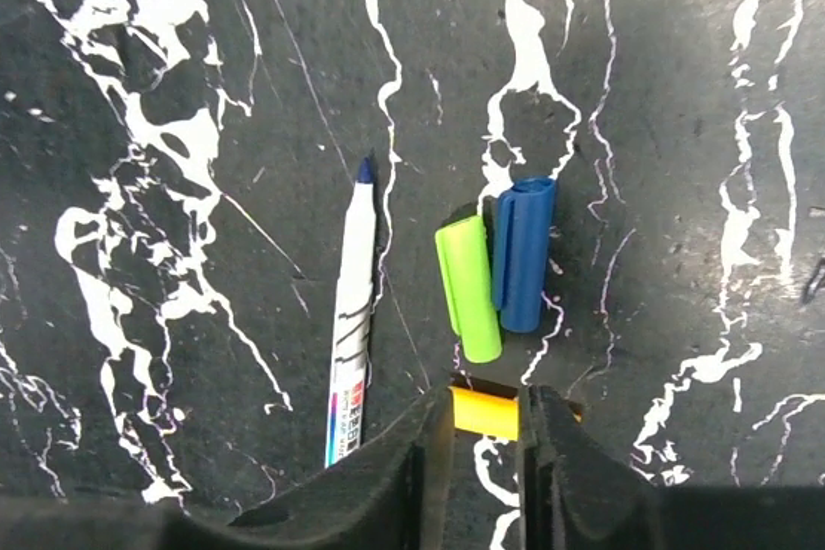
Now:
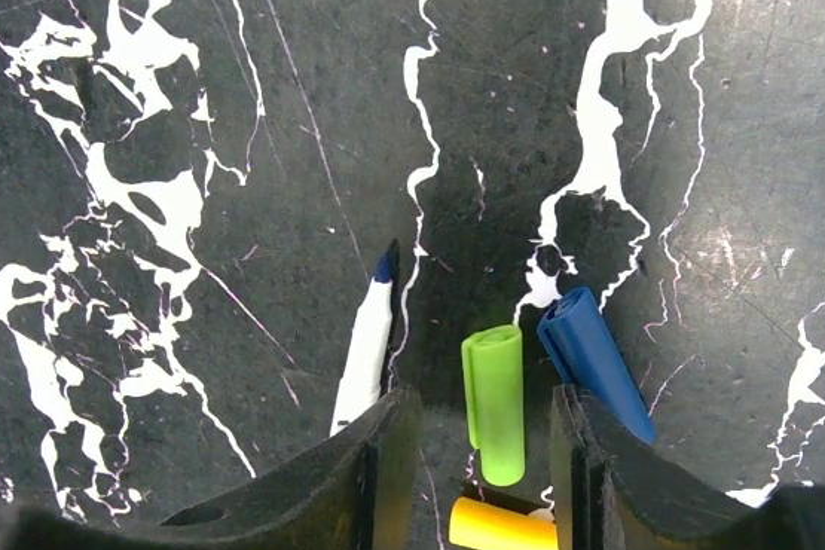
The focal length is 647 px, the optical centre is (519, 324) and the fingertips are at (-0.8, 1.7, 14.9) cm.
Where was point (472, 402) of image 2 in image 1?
[451, 294]
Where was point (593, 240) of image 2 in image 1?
[535, 130]
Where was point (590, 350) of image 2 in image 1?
[543, 233]
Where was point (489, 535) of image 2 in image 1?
[478, 416]
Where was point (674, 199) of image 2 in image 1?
[596, 86]
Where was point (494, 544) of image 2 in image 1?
[482, 424]
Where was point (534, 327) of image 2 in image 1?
[494, 216]
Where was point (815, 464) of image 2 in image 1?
[759, 325]
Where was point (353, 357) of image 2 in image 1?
[346, 261]
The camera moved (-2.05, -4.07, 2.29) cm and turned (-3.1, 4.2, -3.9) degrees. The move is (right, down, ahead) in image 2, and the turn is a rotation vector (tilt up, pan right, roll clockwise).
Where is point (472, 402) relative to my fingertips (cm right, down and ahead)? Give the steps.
Match in image 1: (451, 294)
Lens distortion: small
Corrected for the turn = (451, 294) rotated by (3.1, -4.2, 3.9) degrees = (406, 252)
Shift in y = 252 - 402 = -150 px
Pixels from centre = 252 - 324 = -72 px
Depth = (focal length · move down - pixels from centre · move ahead) / shift = (647 · (-4.07) - (-72) · 2.29) / (-150) = (-2633.29 - (-164.88)) / (-150) = -2468.41 / (-150) = 16.5 cm
Right of the camera = (x - centre x) · depth / focal length = (472 - 519) · 16.5 / 647 = -1.2 cm
Down from the camera = (y - centre y) · depth / focal length = (402 - 324) · 16.5 / 647 = 2.0 cm
Offset = (right, down, depth) - fingertips = (-1.2, 2.0, 16.5) - (-0.8, 1.7, 14.9) = (-0.4, 0.3, 1.6) cm
Between the fingers? maybe
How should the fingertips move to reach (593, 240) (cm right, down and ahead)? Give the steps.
Match in image 1: (535, 130)
Lens distortion: small
Corrected for the turn = (535, 130) rotated by (3.1, -4.2, 3.9) degrees = (502, 91)
Shift in y = 91 - 240 = -149 px
Pixels from centre = 91 - 324 = -233 px
Depth = (focal length · move down - pixels from centre · move ahead) / shift = (647 · (-4.07) - (-233) · 2.29) / (-149) = (-2633.29 - (-533.57)) / (-149) = -2099.72 / (-149) = 14.1 cm
Right of the camera = (x - centre x) · depth / focal length = (593 - 519) · 14.1 / 647 = 1.6 cm
Down from the camera = (y - centre y) · depth / focal length = (240 - 324) · 14.1 / 647 = -1.8 cm
Offset = (right, down, depth) - fingertips = (1.6, -1.8, 14.1) - (-0.8, 1.7, 14.9) = (2.4, -3.5, -0.8) cm
Between the fingers? no
